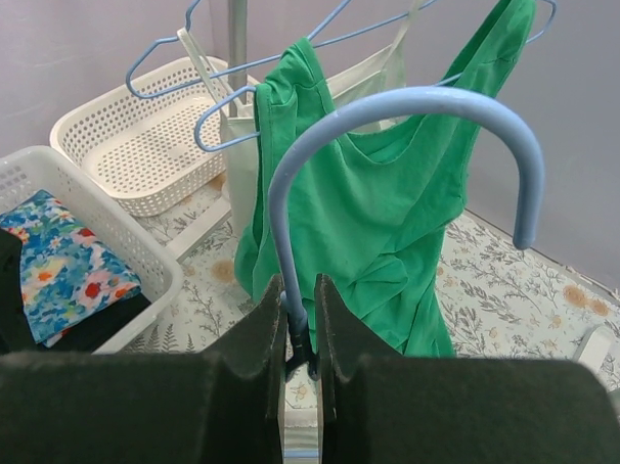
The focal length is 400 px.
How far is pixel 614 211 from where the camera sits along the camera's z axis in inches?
24.10

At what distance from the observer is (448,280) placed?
65.8cm

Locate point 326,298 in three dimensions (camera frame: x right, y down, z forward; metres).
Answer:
(0.005, 0.019, 0.113)

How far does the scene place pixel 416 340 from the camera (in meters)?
0.56

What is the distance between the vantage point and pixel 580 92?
0.54m

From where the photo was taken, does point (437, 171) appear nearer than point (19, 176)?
Yes

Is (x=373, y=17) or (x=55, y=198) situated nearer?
(x=55, y=198)

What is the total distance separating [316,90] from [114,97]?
1.778 feet

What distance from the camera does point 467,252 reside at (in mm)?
694

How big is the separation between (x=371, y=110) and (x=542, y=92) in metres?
0.61

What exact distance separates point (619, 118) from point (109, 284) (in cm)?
70.7

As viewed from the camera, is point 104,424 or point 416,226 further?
point 416,226

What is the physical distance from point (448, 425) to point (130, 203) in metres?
0.63

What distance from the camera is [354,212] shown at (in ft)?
1.56

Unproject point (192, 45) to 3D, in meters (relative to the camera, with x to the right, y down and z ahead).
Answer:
(-0.099, -0.157, 0.336)

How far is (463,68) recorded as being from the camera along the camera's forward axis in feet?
1.33

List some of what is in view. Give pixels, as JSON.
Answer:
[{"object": "light-blue hanger", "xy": [410, 100]}]

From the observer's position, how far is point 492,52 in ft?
1.28
